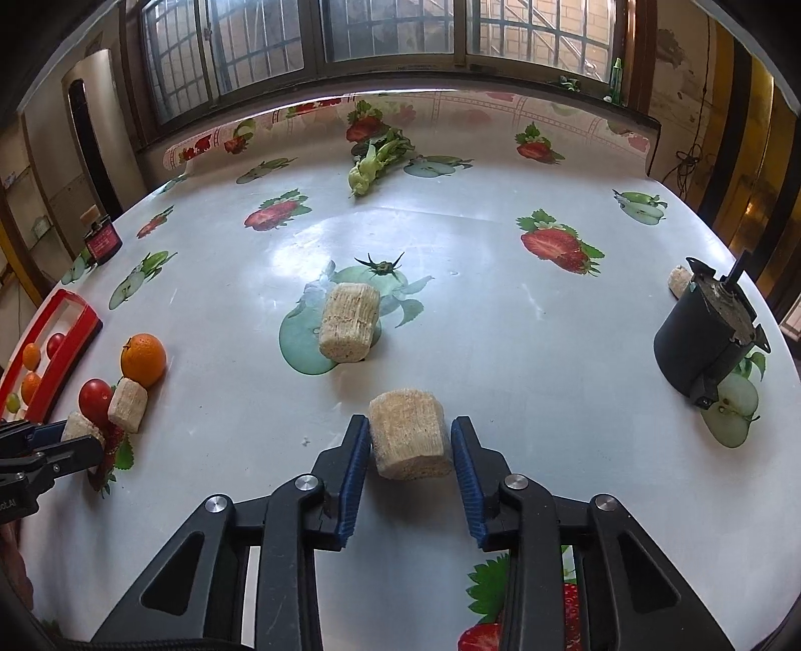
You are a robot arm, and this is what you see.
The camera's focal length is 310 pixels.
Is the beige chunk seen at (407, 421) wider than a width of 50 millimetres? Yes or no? no
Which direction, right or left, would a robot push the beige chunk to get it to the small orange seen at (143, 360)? left
